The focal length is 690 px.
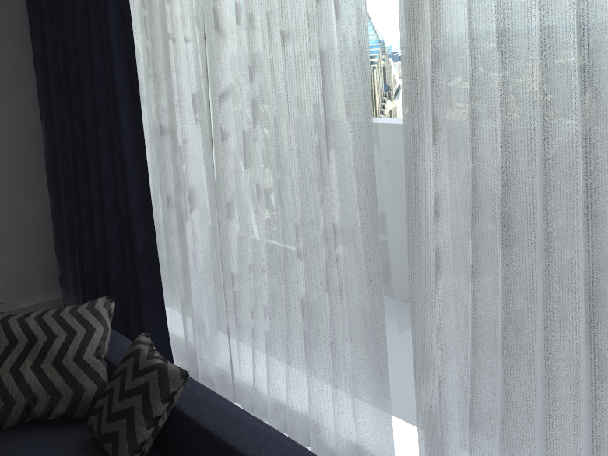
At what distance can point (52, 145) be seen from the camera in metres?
4.80

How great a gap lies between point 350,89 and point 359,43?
0.18 metres

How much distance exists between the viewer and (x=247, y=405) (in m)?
3.50

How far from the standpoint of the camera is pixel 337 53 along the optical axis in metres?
2.50

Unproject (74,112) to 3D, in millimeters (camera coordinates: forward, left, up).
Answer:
(4280, 1441, 723)

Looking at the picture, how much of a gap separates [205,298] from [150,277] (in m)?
0.53

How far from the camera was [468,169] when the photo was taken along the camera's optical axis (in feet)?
6.96

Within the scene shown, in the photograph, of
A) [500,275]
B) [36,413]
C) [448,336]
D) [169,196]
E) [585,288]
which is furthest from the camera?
[169,196]

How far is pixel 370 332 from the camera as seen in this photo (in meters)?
2.69

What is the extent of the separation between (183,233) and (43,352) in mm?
1035

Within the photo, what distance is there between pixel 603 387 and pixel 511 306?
317 mm

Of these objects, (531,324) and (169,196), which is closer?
(531,324)

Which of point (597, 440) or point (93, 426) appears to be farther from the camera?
point (93, 426)

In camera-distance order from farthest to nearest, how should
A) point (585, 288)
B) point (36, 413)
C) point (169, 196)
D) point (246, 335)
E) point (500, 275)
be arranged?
point (169, 196) → point (246, 335) → point (36, 413) → point (500, 275) → point (585, 288)

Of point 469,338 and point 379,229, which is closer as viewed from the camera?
point 469,338

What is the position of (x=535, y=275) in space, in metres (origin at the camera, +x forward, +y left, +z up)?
(2.00, -0.67, -0.13)

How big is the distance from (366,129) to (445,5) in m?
0.61

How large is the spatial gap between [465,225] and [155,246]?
2164mm

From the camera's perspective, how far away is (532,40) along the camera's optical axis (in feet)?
6.04

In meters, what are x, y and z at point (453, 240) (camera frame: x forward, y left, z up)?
(2.17, -0.47, -0.04)

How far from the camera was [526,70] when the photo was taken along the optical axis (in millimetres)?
1862

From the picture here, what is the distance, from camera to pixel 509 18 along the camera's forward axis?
5.96 ft

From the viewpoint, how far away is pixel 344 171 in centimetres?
260
